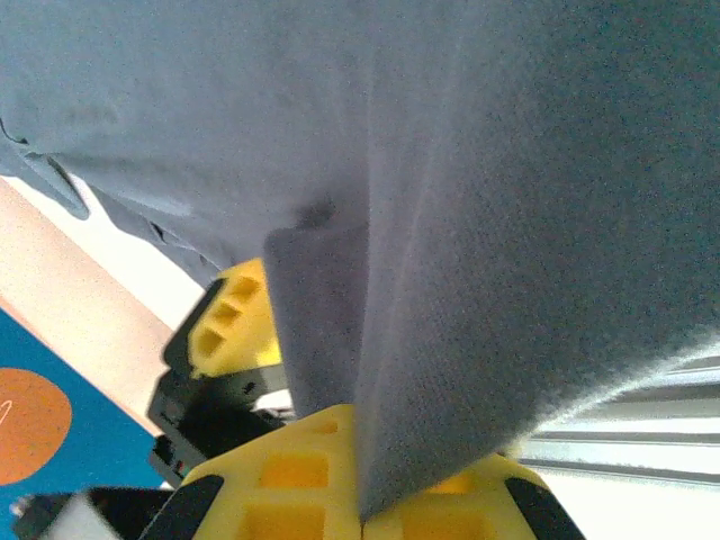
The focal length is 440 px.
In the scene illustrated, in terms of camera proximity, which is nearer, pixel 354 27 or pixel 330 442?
pixel 330 442

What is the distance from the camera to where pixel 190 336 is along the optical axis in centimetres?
17.1

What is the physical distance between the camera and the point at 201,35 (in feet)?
0.63

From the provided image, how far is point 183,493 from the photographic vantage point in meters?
0.06

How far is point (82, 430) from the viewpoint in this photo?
0.64 meters

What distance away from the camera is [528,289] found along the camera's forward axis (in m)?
0.06

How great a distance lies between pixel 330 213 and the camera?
0.745 feet

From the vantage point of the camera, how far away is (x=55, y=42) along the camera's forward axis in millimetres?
271

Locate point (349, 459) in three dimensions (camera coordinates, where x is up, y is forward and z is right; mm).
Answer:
(-30, 69, -1)

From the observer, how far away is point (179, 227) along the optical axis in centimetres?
33.3

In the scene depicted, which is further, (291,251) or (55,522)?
(291,251)

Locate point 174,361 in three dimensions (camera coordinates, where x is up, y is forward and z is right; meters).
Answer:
(-0.035, 0.169, -0.070)

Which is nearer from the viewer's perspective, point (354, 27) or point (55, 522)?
point (55, 522)

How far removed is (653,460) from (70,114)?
438mm

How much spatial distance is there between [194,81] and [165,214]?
14.0 cm

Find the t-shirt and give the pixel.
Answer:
(506,169)

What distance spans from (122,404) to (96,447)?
0.07 m

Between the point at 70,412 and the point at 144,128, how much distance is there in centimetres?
54.4
